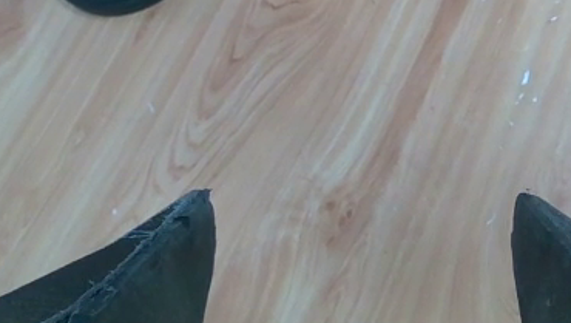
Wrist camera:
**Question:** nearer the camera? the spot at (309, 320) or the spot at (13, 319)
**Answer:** The spot at (13, 319) is nearer.

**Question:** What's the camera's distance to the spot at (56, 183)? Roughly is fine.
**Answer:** It's roughly 416mm from the lens.

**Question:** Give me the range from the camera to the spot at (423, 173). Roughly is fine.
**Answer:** The camera is 348mm from the spot at (423, 173).

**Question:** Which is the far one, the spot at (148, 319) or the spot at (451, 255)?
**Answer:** The spot at (451, 255) is further away.

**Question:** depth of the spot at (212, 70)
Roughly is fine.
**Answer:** The spot at (212, 70) sits about 405mm away.

